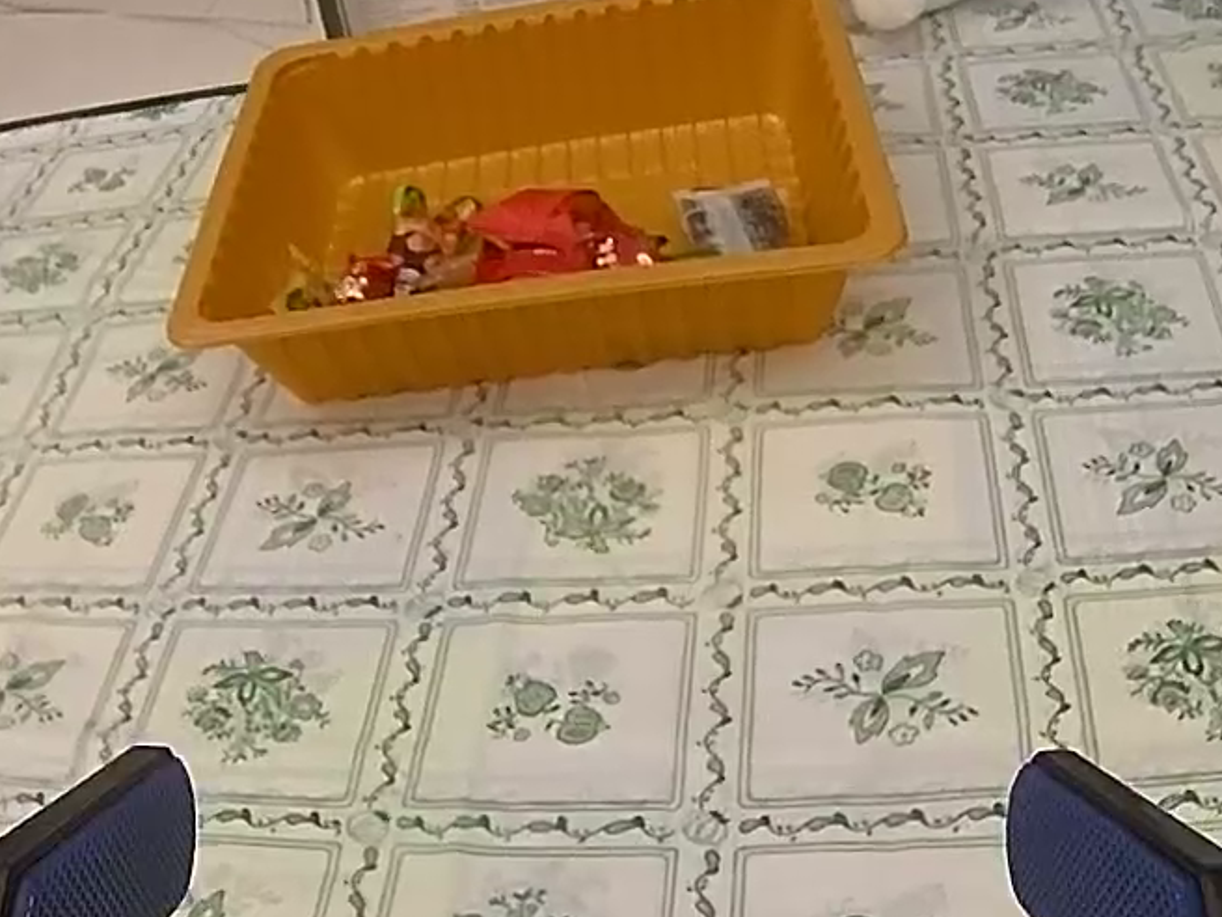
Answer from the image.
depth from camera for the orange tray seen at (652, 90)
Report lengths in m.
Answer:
about 0.639 meters
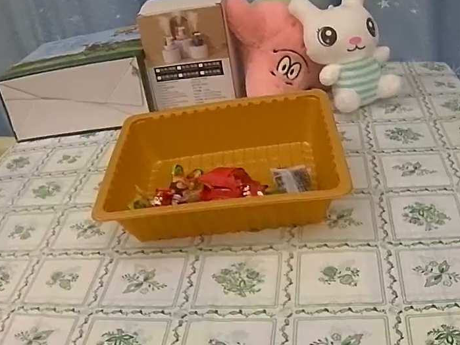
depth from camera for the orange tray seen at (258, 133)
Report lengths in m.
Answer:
about 0.644 meters
